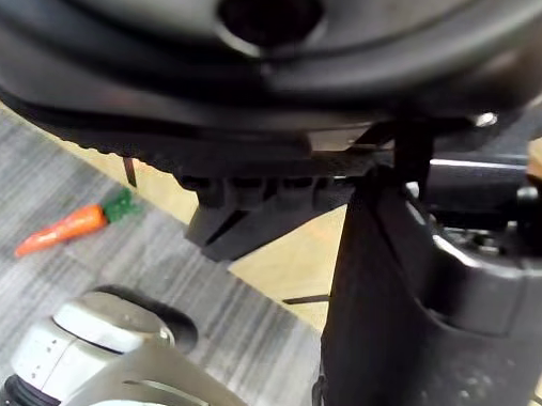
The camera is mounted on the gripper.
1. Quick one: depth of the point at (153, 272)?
58.3 centimeters.
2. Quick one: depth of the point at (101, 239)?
57.9 centimeters.
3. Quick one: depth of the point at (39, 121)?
5.9 centimeters.
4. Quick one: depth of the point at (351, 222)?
6.9 centimeters.
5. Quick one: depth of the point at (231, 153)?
6.6 centimeters.
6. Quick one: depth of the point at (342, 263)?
7.1 centimeters.
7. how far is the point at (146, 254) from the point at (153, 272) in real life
3.6 centimeters.
